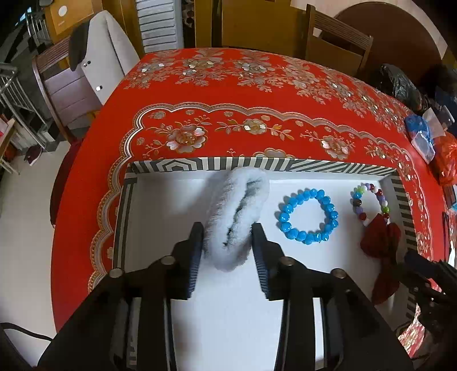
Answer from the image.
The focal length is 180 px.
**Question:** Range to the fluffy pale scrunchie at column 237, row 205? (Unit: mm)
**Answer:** 115

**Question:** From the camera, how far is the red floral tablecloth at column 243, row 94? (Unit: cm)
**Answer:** 24.0

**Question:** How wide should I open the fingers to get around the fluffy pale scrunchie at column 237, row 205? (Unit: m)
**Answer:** 0.029

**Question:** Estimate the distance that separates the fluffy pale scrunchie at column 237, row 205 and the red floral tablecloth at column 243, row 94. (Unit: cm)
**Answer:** 19.7

